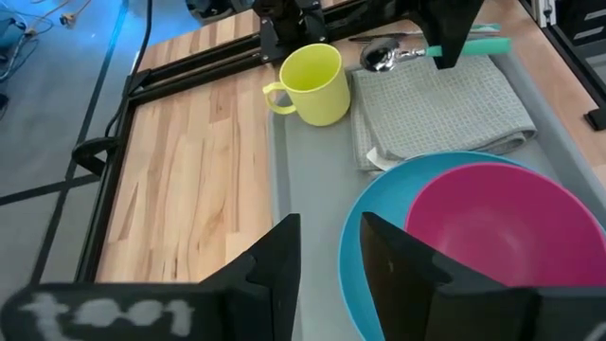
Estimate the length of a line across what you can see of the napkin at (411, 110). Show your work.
True size ≈ 21.1 cm
Edge pixels: (352, 122), (513, 91)
Apparent size = √((513 - 352)² + (122 - 91)²) = 164 px
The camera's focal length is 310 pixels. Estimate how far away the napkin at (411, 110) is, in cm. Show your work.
Distance = focal length × true size / apparent size = 310 × 21.1 / 164 = 39.9 cm
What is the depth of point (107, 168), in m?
0.567
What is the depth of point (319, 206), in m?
0.414
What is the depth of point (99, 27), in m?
3.124
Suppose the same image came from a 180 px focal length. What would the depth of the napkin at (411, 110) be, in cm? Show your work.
Distance = focal length × true size / apparent size = 180 × 21.1 / 164 = 23.2 cm
